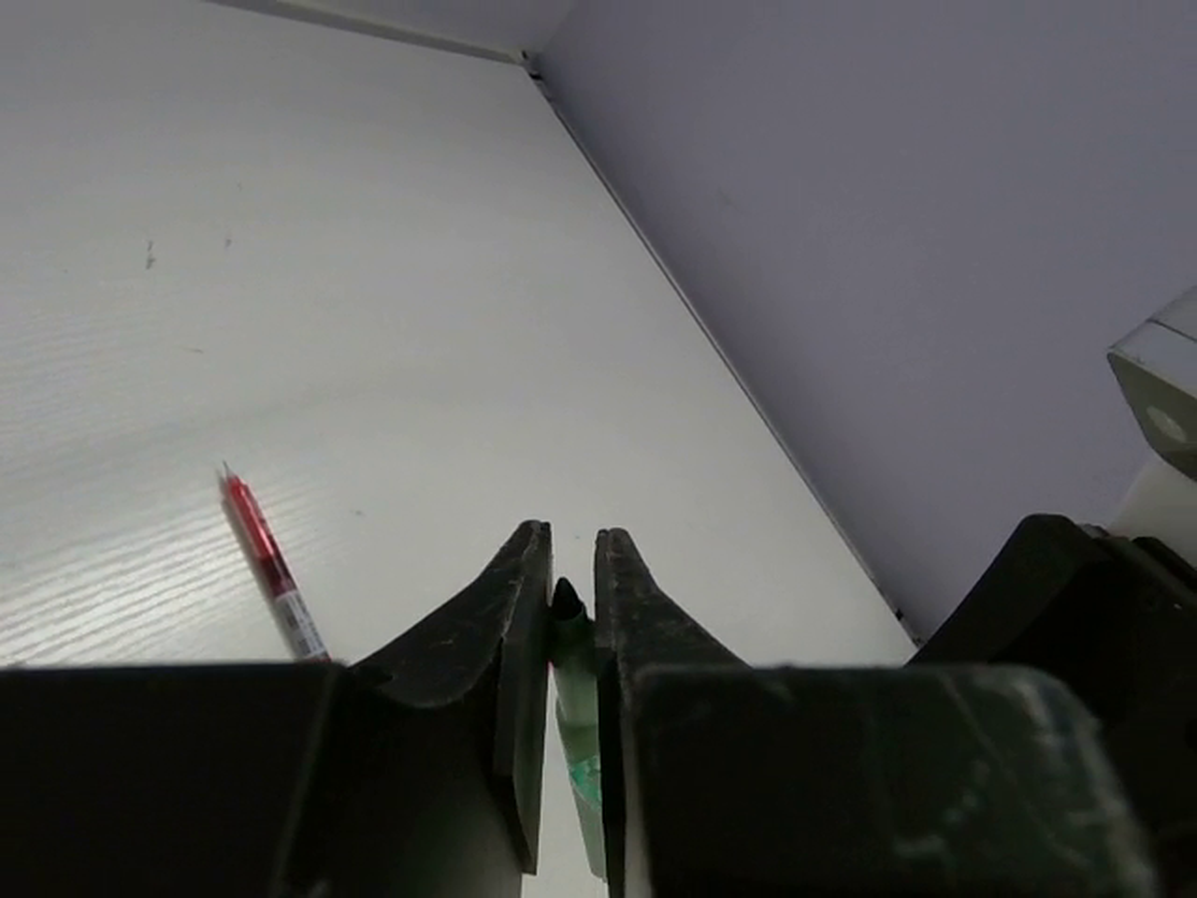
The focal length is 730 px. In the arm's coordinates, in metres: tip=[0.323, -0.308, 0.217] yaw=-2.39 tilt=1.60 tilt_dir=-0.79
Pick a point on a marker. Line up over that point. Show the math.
Marker: at (288, 607)
Where the gripper would land: (246, 783)
Gap right in the picture ≈ -0.007 m, ignoring height (the point only appears right of the landing spot because of the viewpoint)
Gap up in the picture ≈ 0.068 m
Picture right, in the arm's axes = (cos(yaw), sin(yaw)) = (cos(-2.39), sin(-2.39)) = (-0.731, -0.683)
Picture up, in the arm's axes = (-sin(yaw), cos(yaw)) = (0.683, -0.731)
Move = gap right · picture right + gap up · picture up = -0.007 · (-0.731, -0.683) + 0.068 · (0.683, -0.731) = (0.052, -0.045) m
New position = tip + move = (0.323, -0.308) + (0.052, -0.045) = (0.375, -0.353) m
Length of the move = √(0.052² + (-0.045)²) = 0.069 m
Lined up before moving (within 0.02 m)? 0.069 ≥ 0.02, so no
